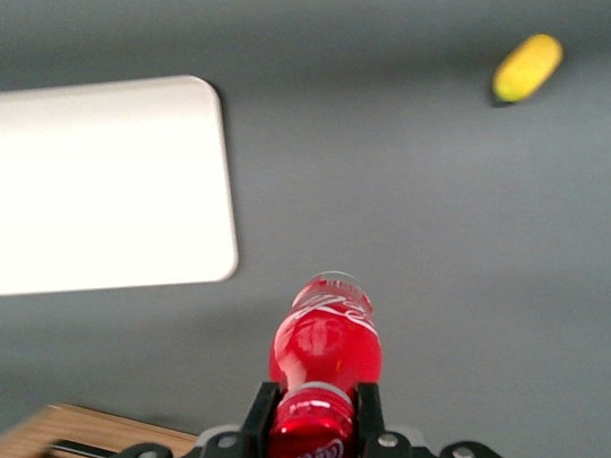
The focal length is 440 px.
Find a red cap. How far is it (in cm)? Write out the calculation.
Location: (313, 448)
Endpoints: (269, 441), (355, 441)
Span in pixels = 355 - 269 = 86 px
Real span ≈ 2.3 cm
Depth = focal length * real span / span in pixels = 440 * 2.3 / 86 = 11.8 cm
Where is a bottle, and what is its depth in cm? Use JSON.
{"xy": [326, 344], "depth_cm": 15.9}
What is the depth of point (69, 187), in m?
0.577
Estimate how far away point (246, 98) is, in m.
0.553
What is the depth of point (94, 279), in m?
0.597
